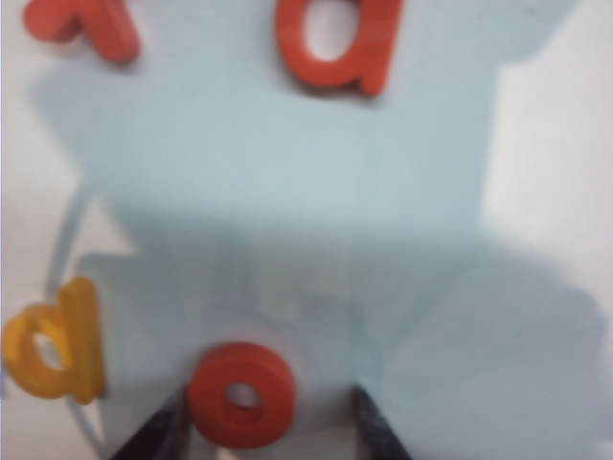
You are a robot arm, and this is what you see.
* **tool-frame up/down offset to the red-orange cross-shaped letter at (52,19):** 2.9 inches up
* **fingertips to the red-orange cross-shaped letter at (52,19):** 3.4 inches
